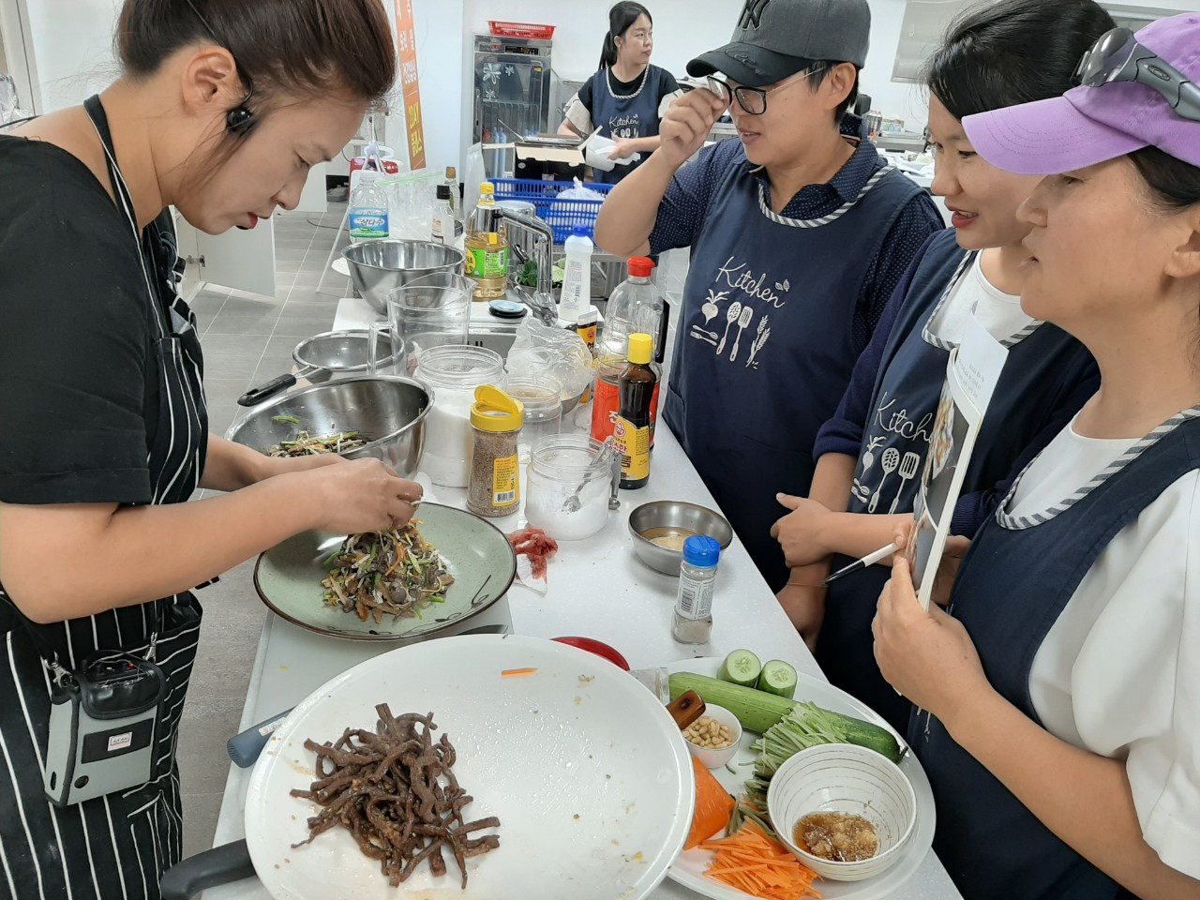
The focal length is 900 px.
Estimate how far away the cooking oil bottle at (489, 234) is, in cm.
229.7
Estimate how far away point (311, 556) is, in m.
1.02
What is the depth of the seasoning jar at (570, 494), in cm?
123.8
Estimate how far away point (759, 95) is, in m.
1.48
